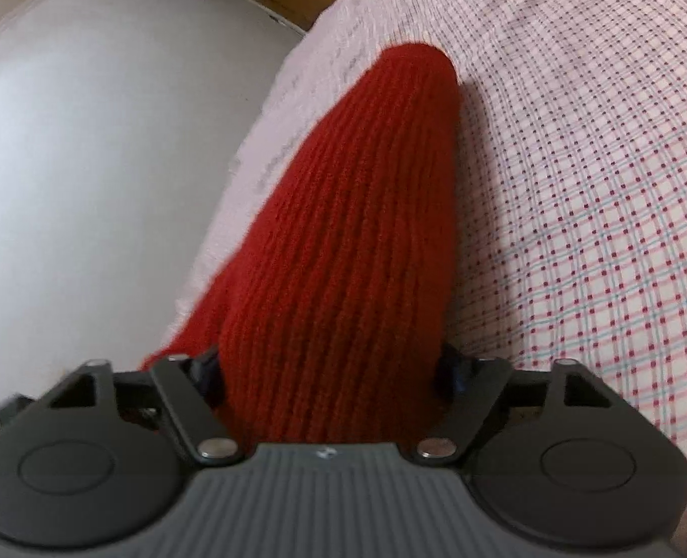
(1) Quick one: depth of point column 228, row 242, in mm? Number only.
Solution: 609
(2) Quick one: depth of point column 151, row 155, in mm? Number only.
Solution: 1965
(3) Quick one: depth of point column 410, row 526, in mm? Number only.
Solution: 43
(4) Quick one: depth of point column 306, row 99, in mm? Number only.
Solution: 565
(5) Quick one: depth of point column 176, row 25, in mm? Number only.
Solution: 2241
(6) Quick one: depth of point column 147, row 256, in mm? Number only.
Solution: 1855
